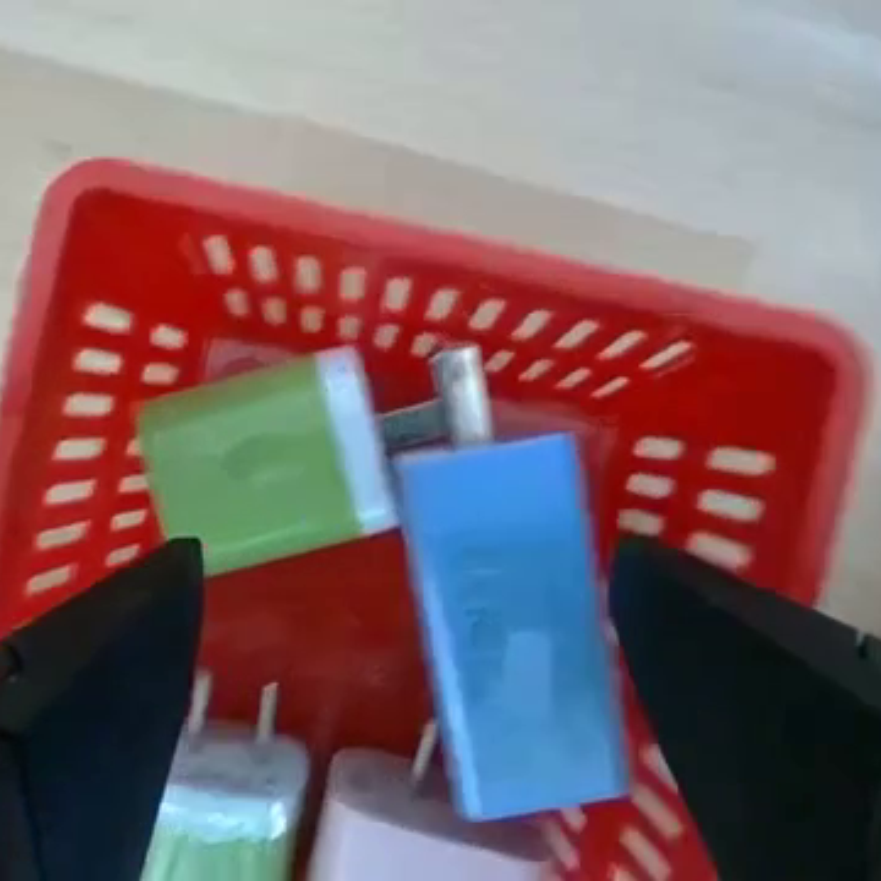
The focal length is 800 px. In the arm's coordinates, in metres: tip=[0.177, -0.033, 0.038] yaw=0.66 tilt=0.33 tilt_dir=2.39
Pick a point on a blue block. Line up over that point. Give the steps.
Blue block: at (495, 505)
Where the gripper would land: (419, 565)
Error right in the image ≈ 0.010 m
Error up in the image ≈ 0.008 m
Image right, in the arm's axes = (cos(yaw), sin(yaw)) = (cos(0.66), sin(0.66)) = (0.790, 0.613)
Image up, in the arm's axes = (-sin(yaw), cos(yaw)) = (-0.613, 0.790)
Move = error right * image right + error up * image up = 0.010 * (0.790, 0.613) + 0.008 * (-0.613, 0.790) = (0.003, 0.012) m
Goal = tip + move = (0.177, -0.033) + (0.003, 0.012) = (0.180, -0.021) m
Distance to move = sqrt(0.003^2 + 0.012^2) = 0.012 m
Lined up before moving (within 0.02 m)? 0.012 < 0.02, so yes
